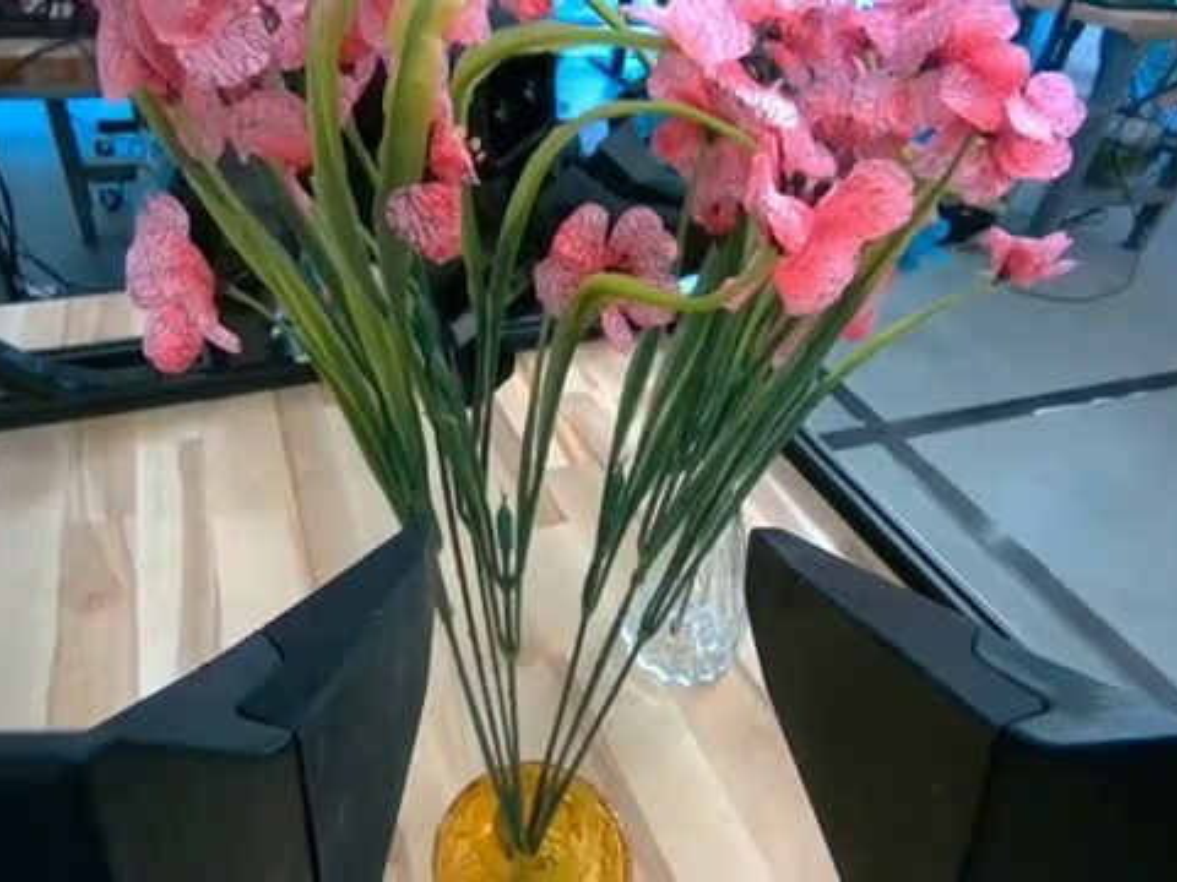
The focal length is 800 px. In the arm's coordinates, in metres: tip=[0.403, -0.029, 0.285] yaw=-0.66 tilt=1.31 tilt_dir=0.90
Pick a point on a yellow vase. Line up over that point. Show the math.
Yellow vase: at (528, 841)
Spot straight below the gripper: below the image
Error right in the image ≈ -0.004 m
Error up in the image ≈ 0.061 m
Image right, in the arm's axes = (cos(yaw), sin(yaw)) = (cos(-0.66), sin(-0.66)) = (0.790, -0.613)
Image up, in the arm's axes = (-sin(yaw), cos(yaw)) = (0.613, 0.790)
Move = error right × image right + error up × image up = -0.004 × (0.790, -0.613) + 0.061 × (0.613, 0.790) = (0.034, 0.051) m
Target = tip + move = (0.403, -0.029) + (0.034, 0.051) = (0.437, 0.022) m
Length of the move = √(0.034² + 0.051²) = 0.061 m
Lined up before moving (within 0.02 m)? 0.061 ≥ 0.02, so no
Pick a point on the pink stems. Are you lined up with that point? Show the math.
Pink stems: at (516, 564)
Spot straight below the gripper: below the image
Error right in the image ≈ -0.013 m
Error up in the image ≈ 0.080 m
Image right, in the arm's axes = (cos(yaw), sin(yaw)) = (cos(-0.66), sin(-0.66)) = (0.790, -0.613)
Image up, in the arm's axes = (-sin(yaw), cos(yaw)) = (0.613, 0.790)
Move = error right × image right + error up × image up = -0.013 × (0.790, -0.613) + 0.080 × (0.613, 0.790) = (0.039, 0.071) m
Target = tip + move = (0.403, -0.029) + (0.039, 0.071) = (0.442, 0.042) m
Length of the move = √(0.039² + 0.071²) = 0.081 m
Lined up (within 0.02 m)? 0.081 ≥ 0.02, so no
